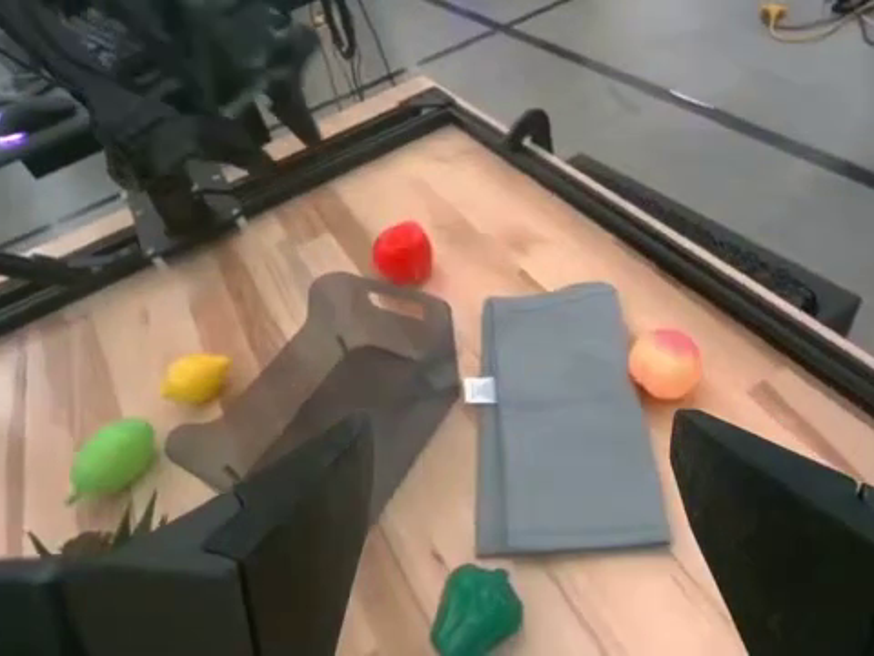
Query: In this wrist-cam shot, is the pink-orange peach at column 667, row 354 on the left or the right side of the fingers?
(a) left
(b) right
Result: b
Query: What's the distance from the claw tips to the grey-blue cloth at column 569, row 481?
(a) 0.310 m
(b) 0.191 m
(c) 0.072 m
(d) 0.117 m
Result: a
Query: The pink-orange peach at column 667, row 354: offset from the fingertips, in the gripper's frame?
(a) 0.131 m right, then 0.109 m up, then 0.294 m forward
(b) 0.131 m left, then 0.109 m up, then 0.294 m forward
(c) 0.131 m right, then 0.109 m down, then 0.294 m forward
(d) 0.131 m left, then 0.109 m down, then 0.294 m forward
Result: c
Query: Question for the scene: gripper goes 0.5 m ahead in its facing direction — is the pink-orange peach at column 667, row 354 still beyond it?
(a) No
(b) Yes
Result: a
